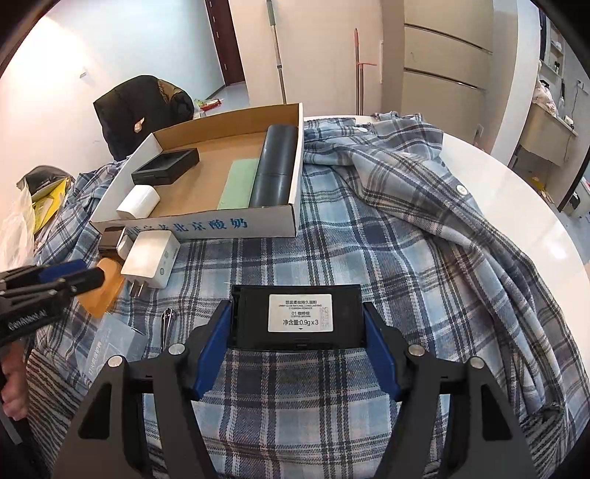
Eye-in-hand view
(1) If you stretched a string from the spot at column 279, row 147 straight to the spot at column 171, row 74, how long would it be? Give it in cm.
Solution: 303.3 centimetres
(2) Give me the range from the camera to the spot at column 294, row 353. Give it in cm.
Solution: 13.1 centimetres
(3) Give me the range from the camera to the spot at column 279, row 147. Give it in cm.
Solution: 22.1 centimetres
